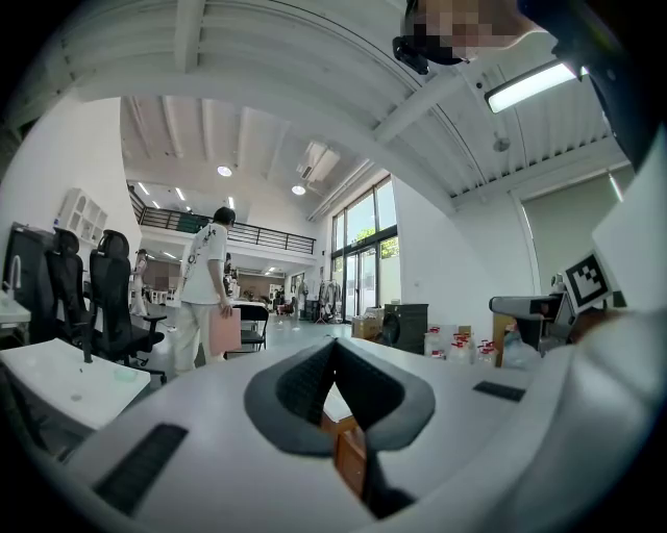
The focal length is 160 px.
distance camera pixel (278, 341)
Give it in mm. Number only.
2691
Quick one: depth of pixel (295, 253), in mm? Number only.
6551
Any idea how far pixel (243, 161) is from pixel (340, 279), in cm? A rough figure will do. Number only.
584
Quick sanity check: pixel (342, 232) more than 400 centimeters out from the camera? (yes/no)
yes
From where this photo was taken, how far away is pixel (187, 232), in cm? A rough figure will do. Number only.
438
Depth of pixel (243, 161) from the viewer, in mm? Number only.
4891
